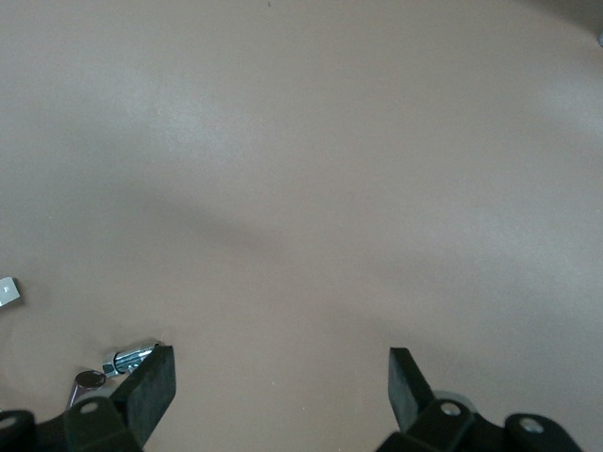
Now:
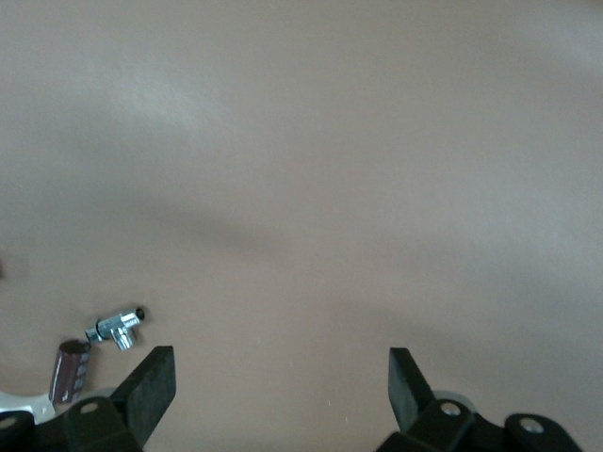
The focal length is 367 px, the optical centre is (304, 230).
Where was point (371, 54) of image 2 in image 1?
[402, 109]
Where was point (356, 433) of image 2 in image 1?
out of view
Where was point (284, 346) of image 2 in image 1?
[299, 389]
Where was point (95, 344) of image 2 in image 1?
[111, 377]
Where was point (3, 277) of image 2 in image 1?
[23, 303]
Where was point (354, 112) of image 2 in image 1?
[383, 164]
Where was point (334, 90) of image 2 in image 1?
[364, 142]
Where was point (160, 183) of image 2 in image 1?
[187, 221]
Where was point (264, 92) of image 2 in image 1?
[295, 140]
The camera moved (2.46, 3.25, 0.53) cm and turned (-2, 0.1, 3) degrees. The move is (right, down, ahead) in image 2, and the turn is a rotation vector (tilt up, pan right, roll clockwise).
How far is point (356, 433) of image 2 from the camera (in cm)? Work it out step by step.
Match in image 1: out of view, so can't triangulate
Depth ~ 39.2 cm
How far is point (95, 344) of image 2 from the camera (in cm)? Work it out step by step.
Match in image 1: (111, 377)
Lens distortion: small
Without the rotation = (111, 377) rotated by (2, -0.1, -3) degrees = (120, 372)
Parallax in y = 372 - 344 = 28 px
Pixels from centre = 372 - 230 = 142 px
Depth = (focal length * move down - pixels from centre * move ahead) / parallax = (367 * 3.25 - 142 * 0.53) / 28 = (1192.75 - 75.26) / 28 = 1117.49 / 28 = 39.9 cm
